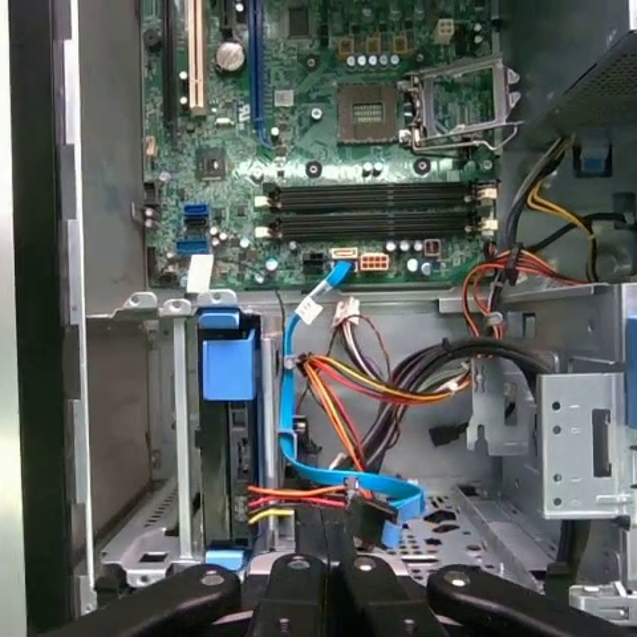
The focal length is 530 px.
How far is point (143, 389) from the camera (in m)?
0.37
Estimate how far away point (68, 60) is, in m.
0.22
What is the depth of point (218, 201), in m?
0.37
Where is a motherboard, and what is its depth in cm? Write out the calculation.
Location: (321, 132)
Edge pixels: (145, 144), (498, 144)
Span in the image = 498 - 145 = 353 px
Real span: about 24.2 cm
Distance = focal length * real span / span in the image = 530 * 24.2 / 353 = 36.3 cm
